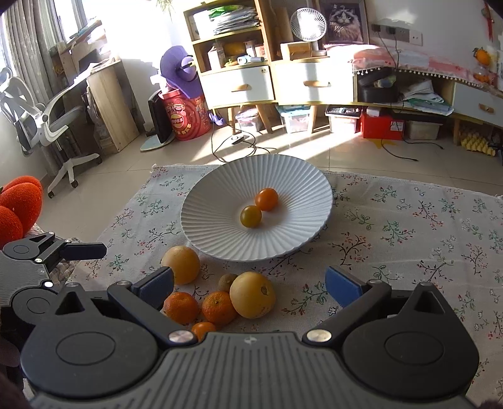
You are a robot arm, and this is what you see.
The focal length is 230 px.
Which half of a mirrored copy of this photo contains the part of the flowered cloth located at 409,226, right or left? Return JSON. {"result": "left"}
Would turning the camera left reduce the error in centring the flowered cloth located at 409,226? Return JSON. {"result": "no"}
